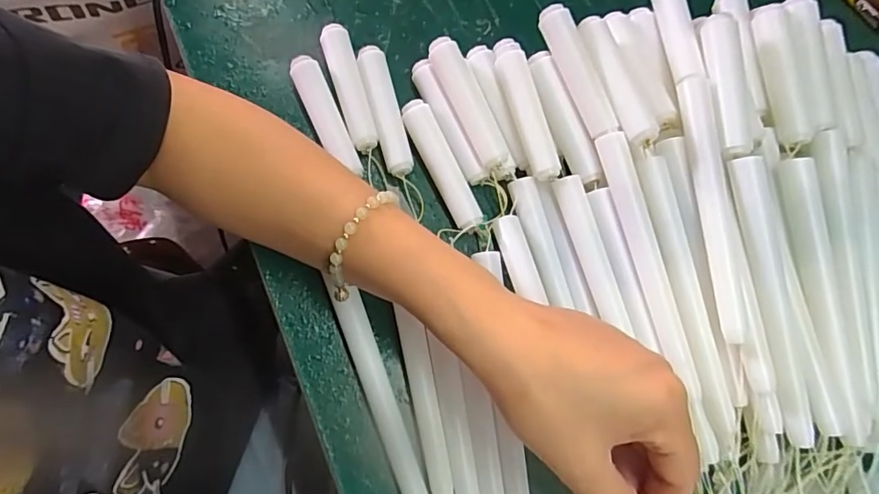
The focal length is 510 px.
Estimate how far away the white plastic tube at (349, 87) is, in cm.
33.9
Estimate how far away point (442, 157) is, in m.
0.318
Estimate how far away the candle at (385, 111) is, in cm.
33.3
